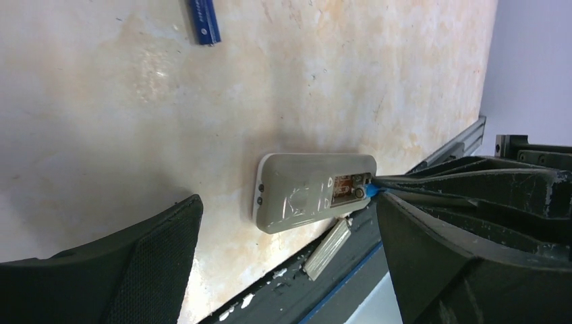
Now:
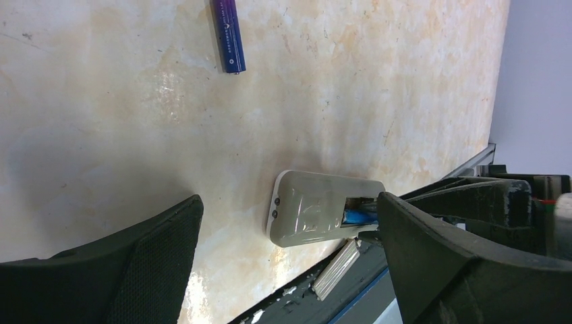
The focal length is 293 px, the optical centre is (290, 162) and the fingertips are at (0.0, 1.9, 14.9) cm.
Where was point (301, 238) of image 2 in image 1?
[290, 223]
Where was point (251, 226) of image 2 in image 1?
[236, 210]
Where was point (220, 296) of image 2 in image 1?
[207, 283]
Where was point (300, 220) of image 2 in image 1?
[287, 206]
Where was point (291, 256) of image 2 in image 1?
[280, 239]
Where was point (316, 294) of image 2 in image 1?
[307, 275]
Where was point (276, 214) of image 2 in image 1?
[261, 201]
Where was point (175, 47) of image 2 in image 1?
[136, 15]
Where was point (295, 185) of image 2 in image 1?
[280, 170]
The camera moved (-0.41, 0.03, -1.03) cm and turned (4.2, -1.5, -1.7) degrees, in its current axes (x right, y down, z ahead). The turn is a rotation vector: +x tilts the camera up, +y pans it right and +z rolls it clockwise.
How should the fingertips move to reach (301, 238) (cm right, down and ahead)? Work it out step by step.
Match in image 1: (290, 223)
Lens distortion: small
Without the rotation = (290, 223) rotated by (-4.2, 1.5, 1.7) degrees = (296, 246)
Parallax in y = 246 - 238 = 8 px, too small to triangulate
Estimated depth: about 19.2 cm
Right of the camera = (x - centre x) * depth / focal length = (301 - 290) * 19.2 / 293 = 0.7 cm
Down from the camera = (y - centre y) * depth / focal length = (238 - 162) * 19.2 / 293 = 5.0 cm
From the fingertips = (right, down, depth) - fingertips = (0.7, 5.0, 19.2) - (0.0, 1.9, 14.9) = (0.7, 3.1, 4.3) cm
Would the fingertips close on that exact spot? no
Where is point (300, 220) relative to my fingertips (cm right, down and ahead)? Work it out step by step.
Match in image 1: (287, 206)
Lens distortion: small
Without the rotation = (287, 206) rotated by (-4.2, 1.5, 1.7) degrees = (293, 228)
Parallax in y = 228 - 220 = 8 px, too small to triangulate
Estimated depth: about 18.7 cm
Right of the camera = (x - centre x) * depth / focal length = (300 - 290) * 18.7 / 293 = 0.6 cm
Down from the camera = (y - centre y) * depth / focal length = (220 - 162) * 18.7 / 293 = 3.7 cm
From the fingertips = (right, down, depth) - fingertips = (0.6, 3.7, 18.7) - (0.0, 1.9, 14.9) = (0.6, 1.8, 3.8) cm
Would the fingertips close on that exact spot? no
